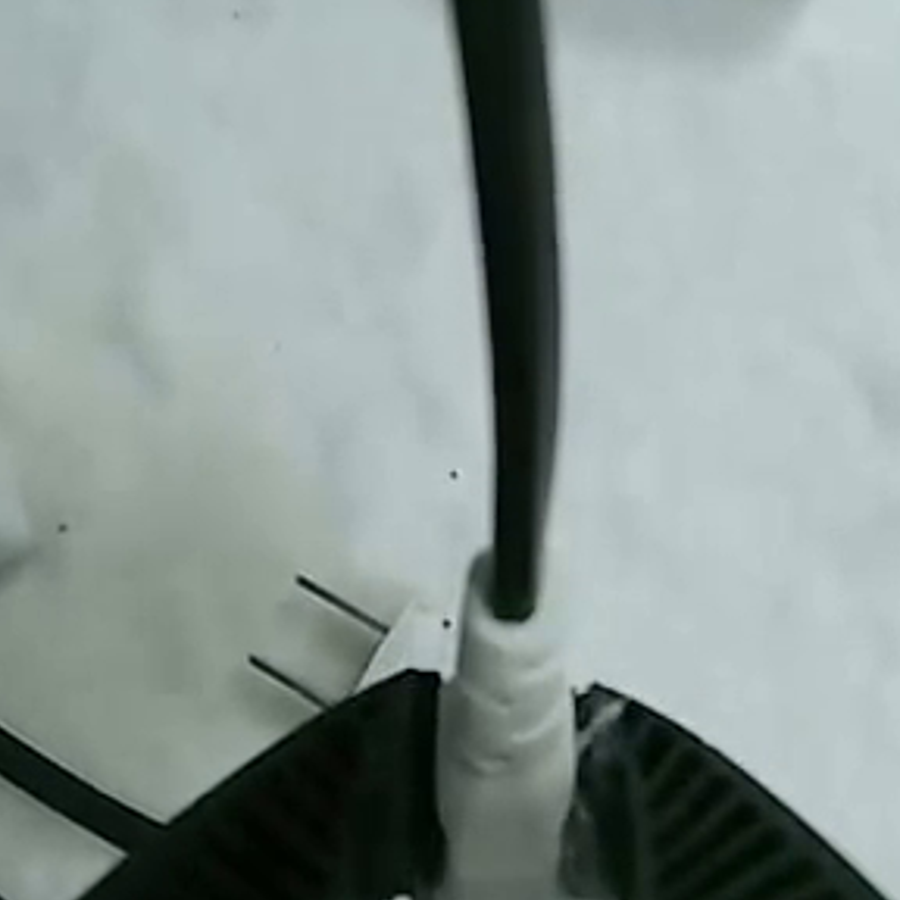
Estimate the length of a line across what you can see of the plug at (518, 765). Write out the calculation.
Real size ≈ 1.2 cm
Edges: (435, 765), (576, 765)
Size in pixels = 576 − 435 = 141 px
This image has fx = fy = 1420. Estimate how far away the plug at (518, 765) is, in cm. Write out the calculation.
Depth = focal length × real size / size in pixels = 1420 × 1.2 / 141 = 12.1 cm
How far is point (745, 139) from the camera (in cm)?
20.1
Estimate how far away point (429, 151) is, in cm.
20.2
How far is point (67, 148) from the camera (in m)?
0.205
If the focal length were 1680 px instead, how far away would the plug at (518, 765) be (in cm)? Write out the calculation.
Depth = focal length × real size / size in pixels = 1680 × 1.2 / 141 = 14.3 cm
